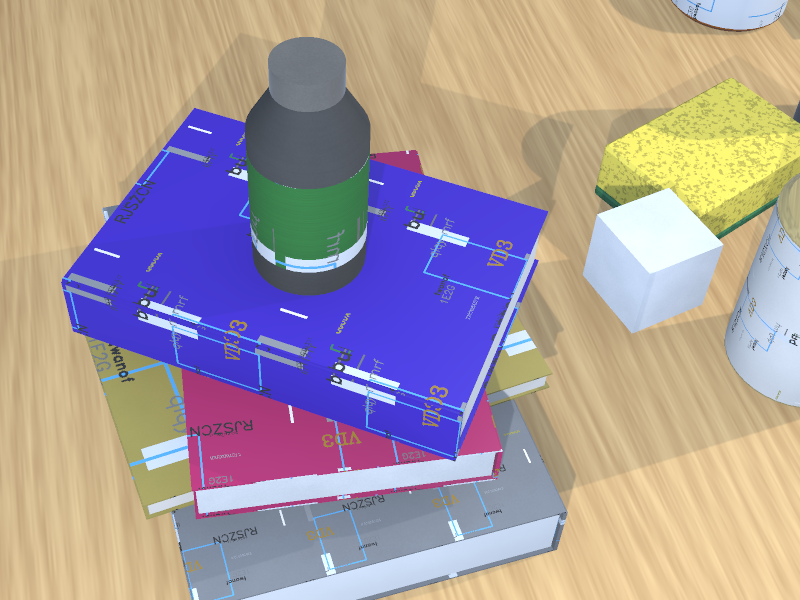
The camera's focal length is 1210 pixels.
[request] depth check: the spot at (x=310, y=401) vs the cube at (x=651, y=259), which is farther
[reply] the cube at (x=651, y=259)
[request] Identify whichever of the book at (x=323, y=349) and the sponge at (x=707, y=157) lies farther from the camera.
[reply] the sponge
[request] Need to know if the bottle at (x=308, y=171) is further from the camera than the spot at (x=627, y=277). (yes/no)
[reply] no
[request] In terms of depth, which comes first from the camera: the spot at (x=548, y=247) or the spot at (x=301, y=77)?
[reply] the spot at (x=301, y=77)
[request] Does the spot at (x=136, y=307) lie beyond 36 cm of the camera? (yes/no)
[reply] yes
